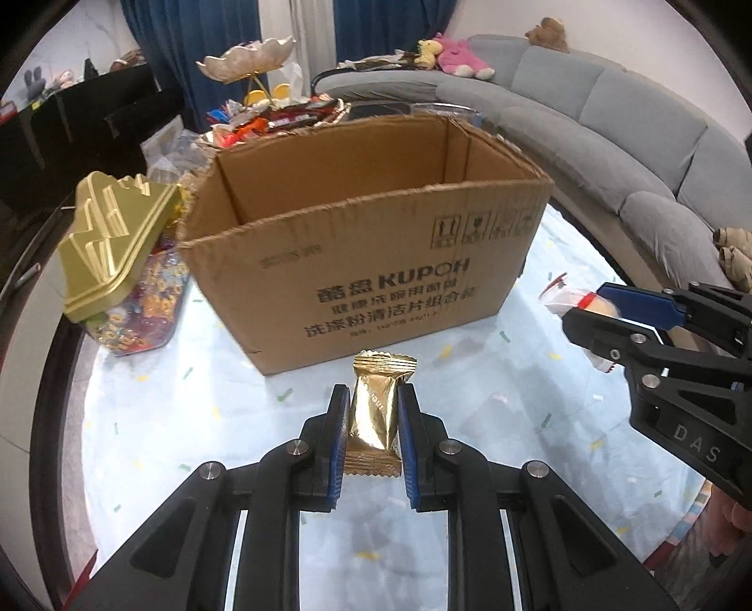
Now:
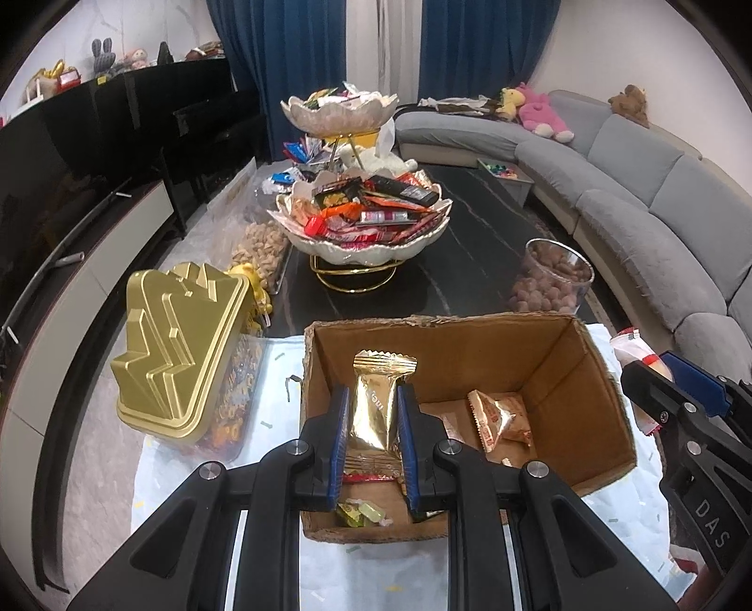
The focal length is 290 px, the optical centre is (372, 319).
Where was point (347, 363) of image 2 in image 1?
[251, 191]
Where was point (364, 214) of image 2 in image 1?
[272, 123]
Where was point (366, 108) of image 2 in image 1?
[266, 48]
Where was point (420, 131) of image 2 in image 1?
[340, 90]
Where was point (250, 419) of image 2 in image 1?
[183, 301]
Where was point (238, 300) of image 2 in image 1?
[167, 196]
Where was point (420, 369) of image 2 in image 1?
[319, 189]
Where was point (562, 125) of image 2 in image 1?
[481, 64]
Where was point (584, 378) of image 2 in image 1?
[477, 158]
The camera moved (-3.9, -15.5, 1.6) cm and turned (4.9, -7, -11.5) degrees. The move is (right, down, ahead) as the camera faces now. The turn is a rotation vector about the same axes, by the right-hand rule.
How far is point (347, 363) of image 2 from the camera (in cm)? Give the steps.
Match in image 1: (251, 191)
Lens distortion: too large to triangulate
Depth by eye ≈ 24.3 cm
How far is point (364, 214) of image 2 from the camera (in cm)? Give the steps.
Match in image 1: (272, 123)
Lens distortion: too large to triangulate
Depth by eye ≈ 38.1 cm
